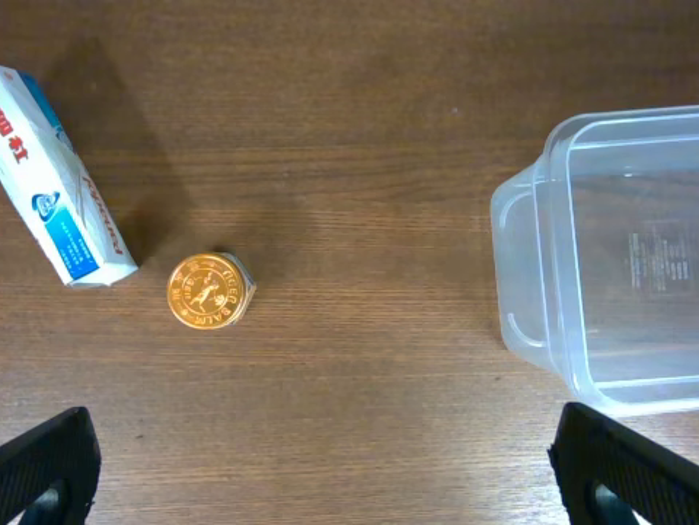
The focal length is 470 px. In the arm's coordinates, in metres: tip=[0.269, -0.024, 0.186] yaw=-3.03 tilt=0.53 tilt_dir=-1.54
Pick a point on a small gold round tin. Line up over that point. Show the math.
Small gold round tin: at (210, 285)
Going straight down, the gripper lands at: (313, 341)
Gap right in the picture ≈ -0.053 m
Gap up in the picture ≈ 0.033 m
Picture right, in the arm's axes = (cos(yaw), sin(yaw)) = (cos(-3.03), sin(-3.03)) = (-0.994, -0.111)
Picture up, in the arm's axes = (-sin(yaw), cos(yaw)) = (0.111, -0.994)
Move = gap right × picture right + gap up × picture up = -0.053 × (-0.994, -0.111) + 0.033 × (0.111, -0.994) = (0.056, -0.027) m
New position = tip + move = (0.269, -0.024) + (0.056, -0.027) = (0.325, -0.051) m
Distance to move = √(0.056² + (-0.027)²) = 0.062 m
Lined up before the move (within 0.02 m)? 0.062 ≥ 0.02, so no
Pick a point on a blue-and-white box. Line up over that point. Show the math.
Blue-and-white box: at (35, 162)
Going straight down, the gripper lands at: (313, 341)
Gap right in the picture ≈ -0.144 m
Gap up in the picture ≈ 0.095 m
Picture right, in the arm's axes = (cos(yaw), sin(yaw)) = (cos(-3.03), sin(-3.03)) = (-0.994, -0.111)
Picture up, in the arm's axes = (-sin(yaw), cos(yaw)) = (0.111, -0.994)
Move = gap right × picture right + gap up × picture up = -0.144 × (-0.994, -0.111) + 0.095 × (0.111, -0.994) = (0.154, -0.078) m
New position = tip + move = (0.269, -0.024) + (0.154, -0.078) = (0.423, -0.102) m
Distance to move = √(0.154² + (-0.078)²) = 0.173 m
Lined up before the move (within 0.02 m)? 0.173 ≥ 0.02, so no
